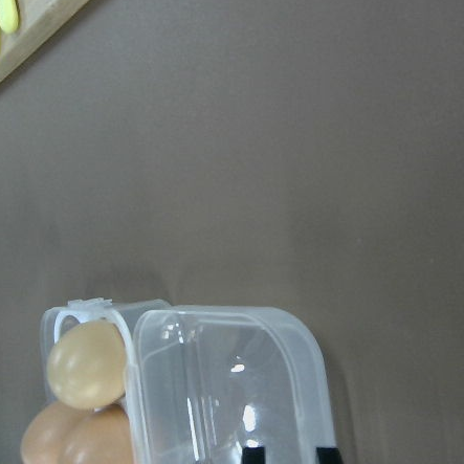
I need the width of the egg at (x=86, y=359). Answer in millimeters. roughly 38mm
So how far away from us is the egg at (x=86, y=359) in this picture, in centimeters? roughly 23.0cm
